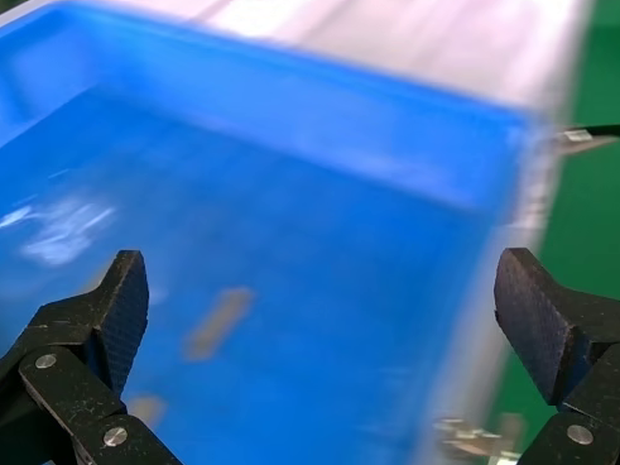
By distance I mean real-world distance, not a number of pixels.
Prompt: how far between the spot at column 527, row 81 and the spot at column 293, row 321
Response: Approx. 0.275 metres

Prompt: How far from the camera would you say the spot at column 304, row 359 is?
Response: Approx. 0.261 metres

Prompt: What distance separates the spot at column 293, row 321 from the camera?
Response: Approx. 0.275 metres

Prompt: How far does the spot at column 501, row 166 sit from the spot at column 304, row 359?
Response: Approx. 0.149 metres

